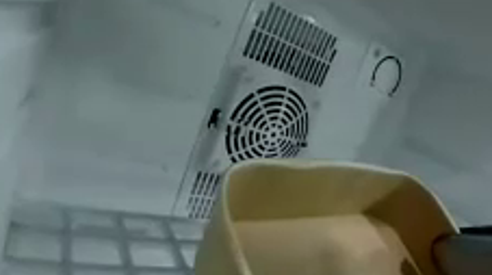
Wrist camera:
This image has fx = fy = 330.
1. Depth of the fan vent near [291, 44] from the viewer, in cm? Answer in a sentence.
The distance between the lens and the fan vent near [291, 44] is 26.9 centimetres.
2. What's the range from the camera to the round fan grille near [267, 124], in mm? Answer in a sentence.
The round fan grille near [267, 124] lies at roughly 270 millimetres from the camera.
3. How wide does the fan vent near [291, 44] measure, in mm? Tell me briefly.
The width of the fan vent near [291, 44] is 48 millimetres.
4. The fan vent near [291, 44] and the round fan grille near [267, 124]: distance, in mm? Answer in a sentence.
Between the fan vent near [291, 44] and the round fan grille near [267, 124], the distance is 70 millimetres.
